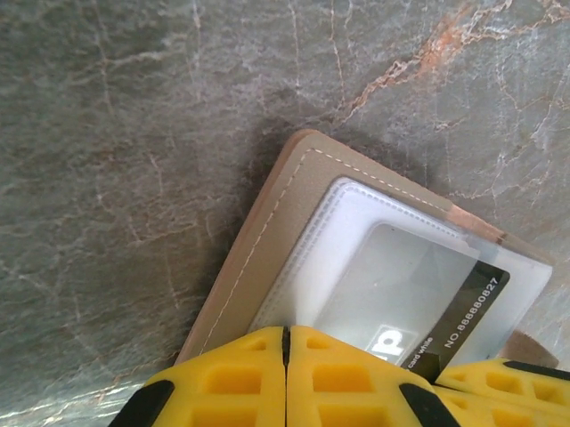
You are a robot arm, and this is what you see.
**Give the up/down error between the gripper's forward axis and the card holder seen at 267,231, measured in the wrist camera view.
(1) 3 centimeters down
(2) 3 centimeters up**
2

